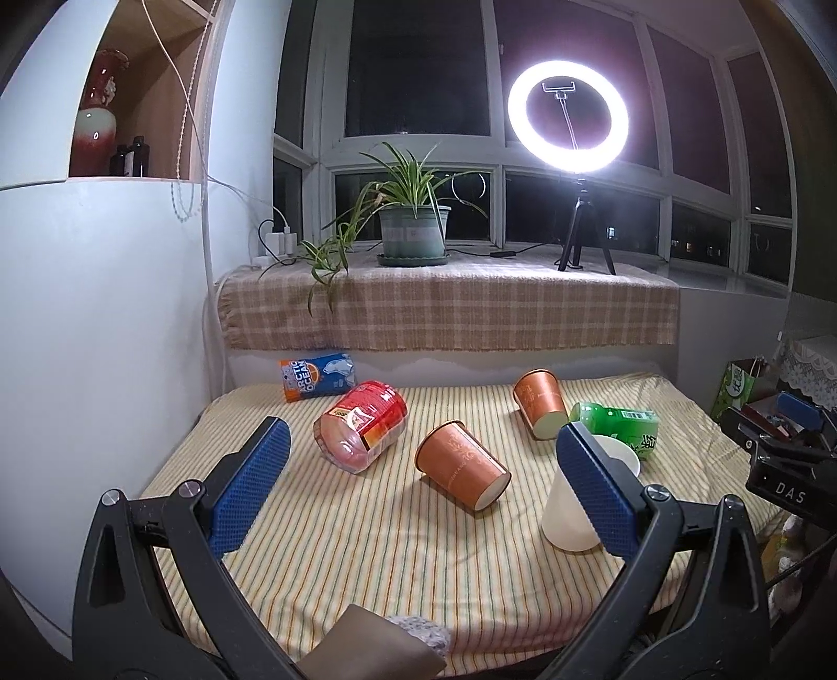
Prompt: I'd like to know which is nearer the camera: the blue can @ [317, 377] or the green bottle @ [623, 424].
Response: Pretty sure it's the green bottle.

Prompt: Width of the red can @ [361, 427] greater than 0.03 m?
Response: Yes.

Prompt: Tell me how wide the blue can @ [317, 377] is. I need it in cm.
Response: Close to 6.4 cm.

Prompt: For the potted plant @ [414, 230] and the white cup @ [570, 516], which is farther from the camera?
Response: The potted plant is further.

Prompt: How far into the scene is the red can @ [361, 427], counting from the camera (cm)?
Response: 32.1 cm from the camera.

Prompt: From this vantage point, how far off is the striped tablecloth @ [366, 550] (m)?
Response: 0.237 m.

